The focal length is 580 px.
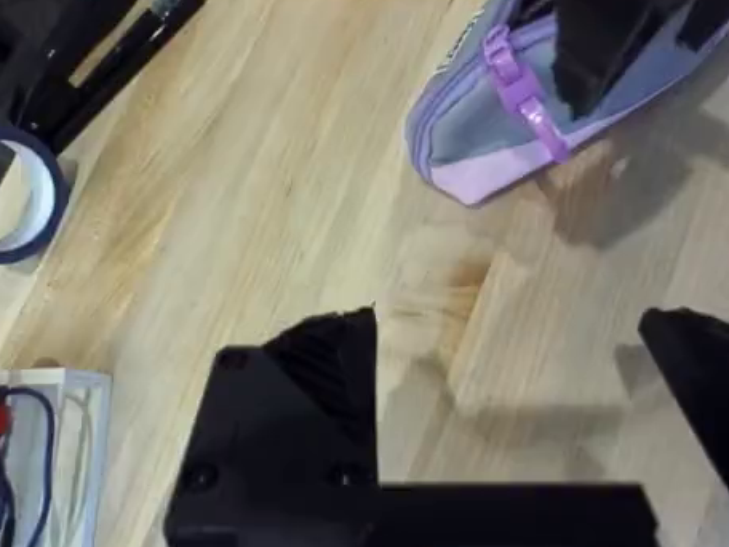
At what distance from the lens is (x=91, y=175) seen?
45.9cm

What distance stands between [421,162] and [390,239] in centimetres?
5.5

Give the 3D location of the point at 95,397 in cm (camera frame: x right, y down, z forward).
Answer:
(-17.6, 8.1, 38.5)

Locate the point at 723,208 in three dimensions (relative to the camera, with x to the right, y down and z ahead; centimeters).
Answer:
(18.8, -3.4, 30.2)

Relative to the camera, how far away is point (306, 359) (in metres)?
0.180

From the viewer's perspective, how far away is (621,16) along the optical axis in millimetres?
149

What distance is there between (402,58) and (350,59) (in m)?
0.038

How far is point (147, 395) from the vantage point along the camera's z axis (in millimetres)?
386

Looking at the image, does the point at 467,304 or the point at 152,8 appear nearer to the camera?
the point at 467,304

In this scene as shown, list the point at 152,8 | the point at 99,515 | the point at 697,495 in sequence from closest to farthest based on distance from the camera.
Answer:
the point at 697,495 < the point at 99,515 < the point at 152,8

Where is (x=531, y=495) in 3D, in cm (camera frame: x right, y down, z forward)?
(3.5, 4.7, 12.1)

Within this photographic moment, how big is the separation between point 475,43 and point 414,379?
0.180m

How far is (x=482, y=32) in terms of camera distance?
0.278 m

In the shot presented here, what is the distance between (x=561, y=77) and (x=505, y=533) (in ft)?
0.431

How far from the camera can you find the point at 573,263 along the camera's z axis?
319 millimetres

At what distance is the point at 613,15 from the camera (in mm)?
151

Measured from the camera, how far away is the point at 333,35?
0.419 metres

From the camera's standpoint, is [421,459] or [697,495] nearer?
[697,495]

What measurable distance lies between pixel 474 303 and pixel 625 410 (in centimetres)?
9.6

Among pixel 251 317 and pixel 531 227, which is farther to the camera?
pixel 251 317

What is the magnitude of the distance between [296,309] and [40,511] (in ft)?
0.615

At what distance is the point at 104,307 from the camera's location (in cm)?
41.9

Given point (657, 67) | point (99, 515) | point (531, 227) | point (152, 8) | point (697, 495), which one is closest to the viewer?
point (697, 495)
